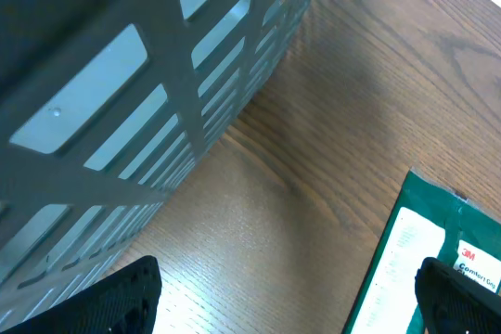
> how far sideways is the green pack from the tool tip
Right: 15.3 centimeters.
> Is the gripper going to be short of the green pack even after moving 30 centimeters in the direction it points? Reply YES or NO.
NO.
